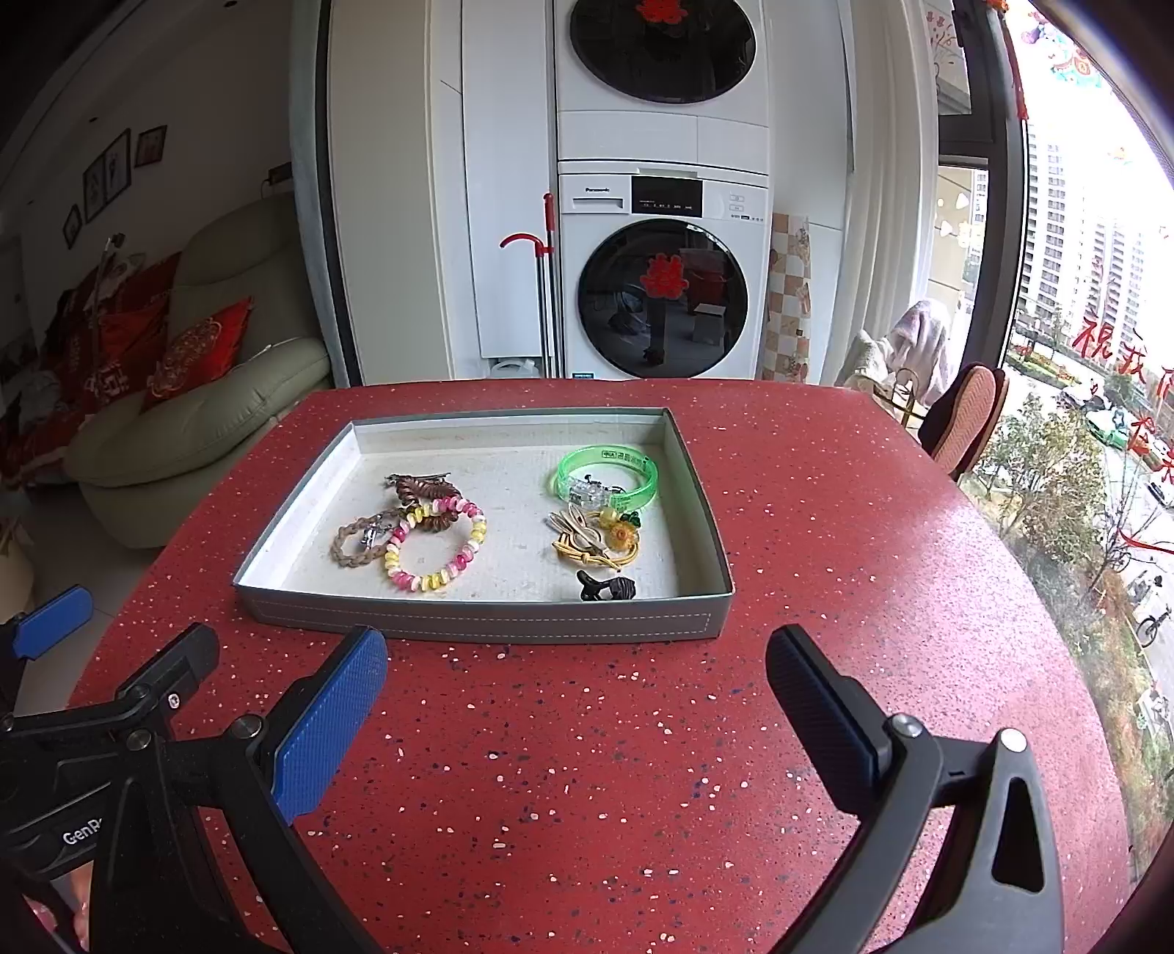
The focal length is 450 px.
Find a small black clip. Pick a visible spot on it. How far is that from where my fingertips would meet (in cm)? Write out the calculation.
Where the fingertips would meet: at (578, 625), depth: about 12.9 cm
Small black clip: at (615, 585), depth: about 23.4 cm
Ahead = object depth - fingertip depth = 23.4 - 12.9 = 10.5 cm
Right of the fingertips: about 2.0 cm
Down from the fingertips: about 0.8 cm
Distance = sqrt(ahead^2 + right^2 + down^2) = sqrt(10.5^2 + 2.0^2 + 0.8^2) = 10.7 cm
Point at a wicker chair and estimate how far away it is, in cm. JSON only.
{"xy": [910, 401], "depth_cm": 73.9}
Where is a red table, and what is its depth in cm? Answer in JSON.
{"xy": [588, 771], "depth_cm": 17.6}
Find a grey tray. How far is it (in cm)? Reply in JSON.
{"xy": [485, 621], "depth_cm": 21.9}
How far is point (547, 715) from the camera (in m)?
0.20
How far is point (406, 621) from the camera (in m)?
0.22
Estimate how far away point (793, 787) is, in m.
0.16
